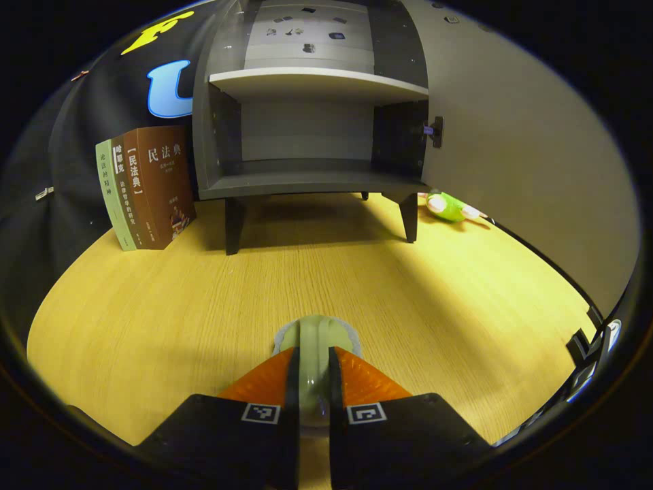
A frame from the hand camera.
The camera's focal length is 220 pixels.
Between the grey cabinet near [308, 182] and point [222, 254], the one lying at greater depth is point [222, 254].
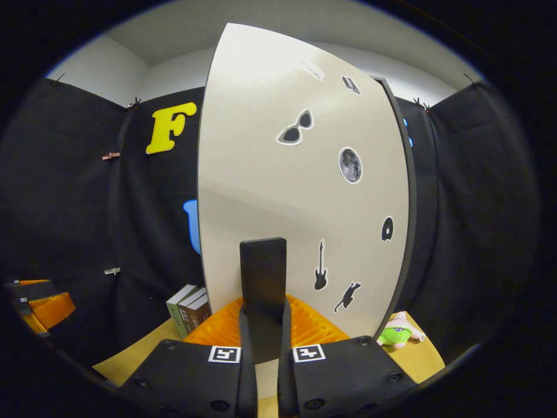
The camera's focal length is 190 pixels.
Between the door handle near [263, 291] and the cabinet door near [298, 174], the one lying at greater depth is the cabinet door.
